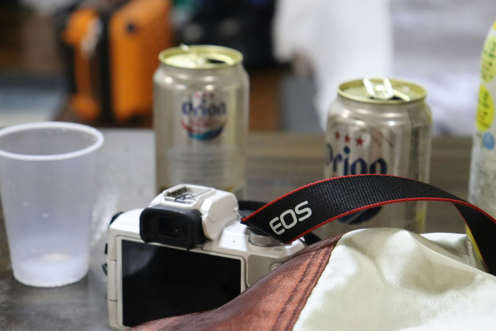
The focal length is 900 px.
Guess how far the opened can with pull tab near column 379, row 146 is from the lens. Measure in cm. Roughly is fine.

54 cm

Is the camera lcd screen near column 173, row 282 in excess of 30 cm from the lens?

yes

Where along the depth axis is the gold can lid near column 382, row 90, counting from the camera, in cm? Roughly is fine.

57 cm

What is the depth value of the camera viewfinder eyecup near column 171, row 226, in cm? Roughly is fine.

50 cm

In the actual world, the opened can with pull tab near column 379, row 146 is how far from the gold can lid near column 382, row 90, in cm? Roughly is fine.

4 cm

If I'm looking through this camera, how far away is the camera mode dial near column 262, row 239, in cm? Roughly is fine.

50 cm

